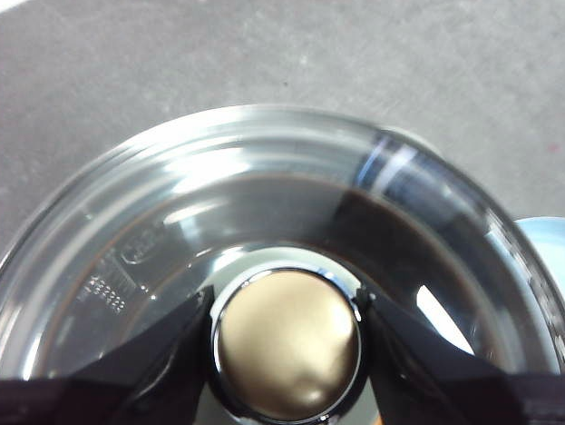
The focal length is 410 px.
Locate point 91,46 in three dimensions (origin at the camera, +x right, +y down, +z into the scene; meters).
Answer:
(-0.200, -0.173, 0.435)

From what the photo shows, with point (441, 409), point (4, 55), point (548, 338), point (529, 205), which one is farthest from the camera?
point (4, 55)

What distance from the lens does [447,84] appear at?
0.44m

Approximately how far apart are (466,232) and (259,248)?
0.09m

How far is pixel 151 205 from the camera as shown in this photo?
180 mm

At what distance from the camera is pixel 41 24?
447 millimetres

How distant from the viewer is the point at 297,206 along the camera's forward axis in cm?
19.0

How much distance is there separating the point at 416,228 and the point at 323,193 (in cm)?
4.3

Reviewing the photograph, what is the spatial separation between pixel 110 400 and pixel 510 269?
6.05 inches

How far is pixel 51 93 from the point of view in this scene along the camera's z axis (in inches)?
15.90

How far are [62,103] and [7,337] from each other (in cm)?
30.3

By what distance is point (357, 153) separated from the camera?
179 mm

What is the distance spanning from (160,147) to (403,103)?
0.31 meters

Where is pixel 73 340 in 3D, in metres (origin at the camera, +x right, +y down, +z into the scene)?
(-0.086, 0.053, 0.172)

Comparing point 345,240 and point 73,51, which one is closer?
point 345,240

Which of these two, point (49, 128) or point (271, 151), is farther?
point (49, 128)

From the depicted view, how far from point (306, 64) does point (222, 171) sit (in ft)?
0.97

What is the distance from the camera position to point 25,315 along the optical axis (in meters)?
0.16

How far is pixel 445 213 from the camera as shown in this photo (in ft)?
0.56

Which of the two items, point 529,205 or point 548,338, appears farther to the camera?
point 529,205

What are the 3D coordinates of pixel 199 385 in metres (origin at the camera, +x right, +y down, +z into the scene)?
(-0.021, 0.045, 0.107)

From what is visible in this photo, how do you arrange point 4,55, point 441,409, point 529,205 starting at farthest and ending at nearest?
point 4,55 > point 529,205 > point 441,409

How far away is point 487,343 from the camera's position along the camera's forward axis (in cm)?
16.7
